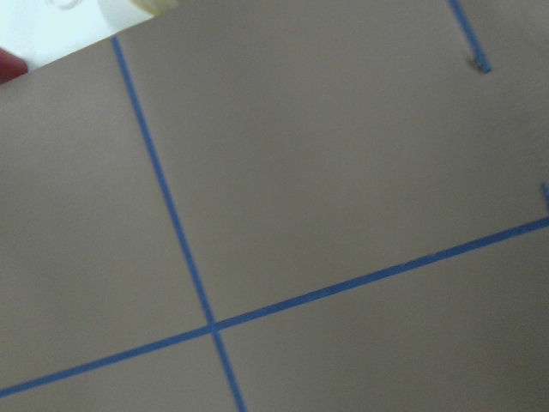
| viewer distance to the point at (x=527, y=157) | 419 mm. |
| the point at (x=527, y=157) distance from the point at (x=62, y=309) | 567 mm. |
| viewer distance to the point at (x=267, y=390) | 453 mm. |
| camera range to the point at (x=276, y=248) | 459 mm. |
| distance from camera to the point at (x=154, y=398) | 473 mm. |
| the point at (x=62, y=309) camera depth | 497 mm. |
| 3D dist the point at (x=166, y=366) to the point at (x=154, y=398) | 42 mm. |
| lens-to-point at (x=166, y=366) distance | 471 mm. |
